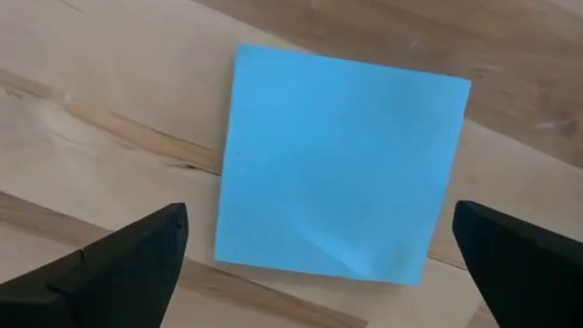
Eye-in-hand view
Which is nearer to the camera, would you say: point (528, 3) or point (390, 293)? Answer in a sentence.
It's point (528, 3).
Give an estimate of the distance between point (516, 64) and point (16, 68). Answer in a sentence.
It comes to 16.9 cm.
Depth to point (16, 68), please. Tell me briefly.
Maybe 11.9 cm.
Checking: how far is point (133, 60) from my camera right now? Answer in a sentence.
It's about 12.0 cm away.
distance point (430, 58) and point (363, 137)
Tell me briefly.
~3.5 cm
please estimate depth for point (363, 137)
Answer in a sentence.
It's roughly 12.6 cm from the lens.
What distance is point (430, 58) from the camera at? Tell me briefly.
Somewhere near 12.1 cm.
How far away does point (516, 64) sit from the point where this was shot? Tell me briefly.
Looks like 12.2 cm.
